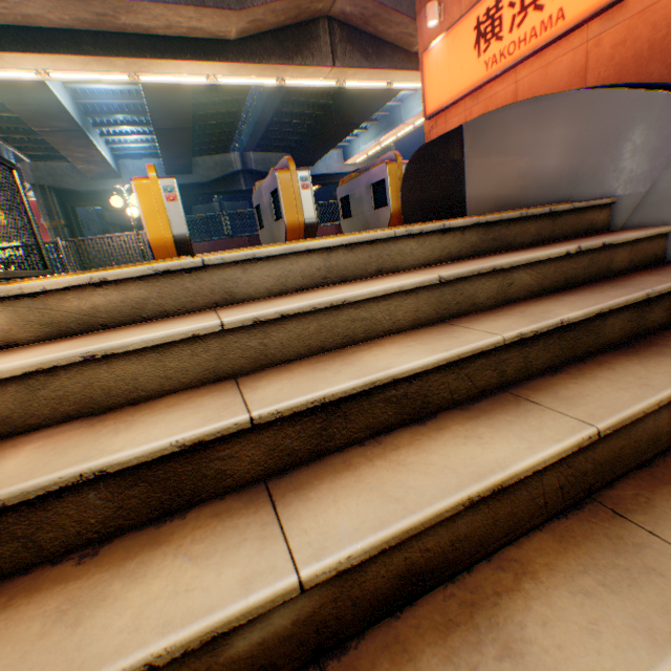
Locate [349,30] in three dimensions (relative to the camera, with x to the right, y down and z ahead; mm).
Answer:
(520, -11199, 12336)

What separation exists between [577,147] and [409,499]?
10.4ft

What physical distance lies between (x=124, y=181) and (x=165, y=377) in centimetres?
3334

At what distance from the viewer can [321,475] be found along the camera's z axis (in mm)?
1057

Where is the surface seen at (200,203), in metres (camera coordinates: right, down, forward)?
(-21.22, -20.72, 52.84)

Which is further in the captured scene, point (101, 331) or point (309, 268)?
point (309, 268)

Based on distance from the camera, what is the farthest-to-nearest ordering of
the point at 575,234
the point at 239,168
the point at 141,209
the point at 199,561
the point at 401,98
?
the point at 239,168 → the point at 401,98 → the point at 141,209 → the point at 575,234 → the point at 199,561

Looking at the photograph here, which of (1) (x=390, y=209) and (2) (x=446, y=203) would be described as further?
(1) (x=390, y=209)

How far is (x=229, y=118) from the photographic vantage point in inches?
912

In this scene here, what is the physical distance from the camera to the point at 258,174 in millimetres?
31953

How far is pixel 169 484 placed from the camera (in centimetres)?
97

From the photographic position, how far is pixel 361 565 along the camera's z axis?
828 millimetres

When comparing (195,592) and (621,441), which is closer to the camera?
(195,592)

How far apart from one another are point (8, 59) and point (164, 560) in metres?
14.6

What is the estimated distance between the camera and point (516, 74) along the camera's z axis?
7352 millimetres

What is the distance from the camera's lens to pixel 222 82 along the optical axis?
12188 millimetres

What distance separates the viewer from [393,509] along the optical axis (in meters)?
0.88

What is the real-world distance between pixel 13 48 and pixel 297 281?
13.5 meters

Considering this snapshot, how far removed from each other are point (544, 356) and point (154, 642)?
1620 millimetres

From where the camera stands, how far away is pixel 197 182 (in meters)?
29.3

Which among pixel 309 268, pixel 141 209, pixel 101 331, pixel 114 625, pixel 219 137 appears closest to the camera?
pixel 114 625

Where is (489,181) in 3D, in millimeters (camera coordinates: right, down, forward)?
(1604, -1604, 3504)

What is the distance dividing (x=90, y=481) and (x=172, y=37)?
1419 centimetres
